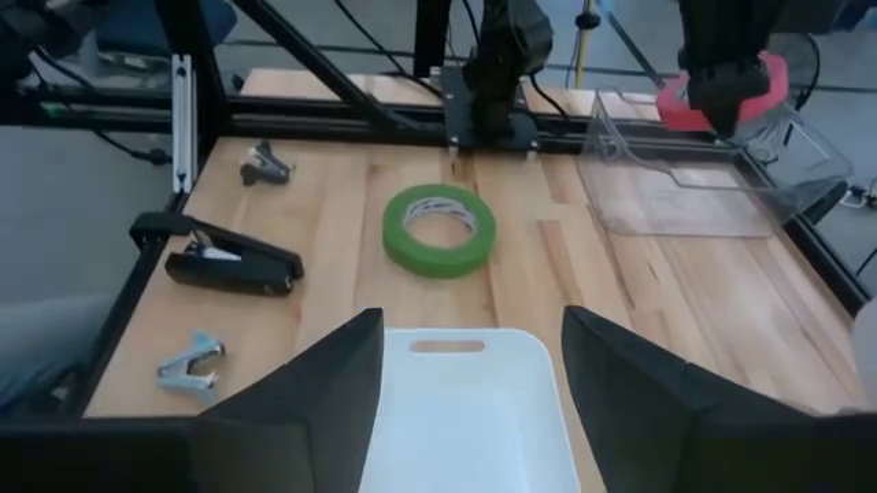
Which of the white tray at (470, 437) and the green tape roll at (430, 260) is closer to the fingertips of the robot arm? the white tray
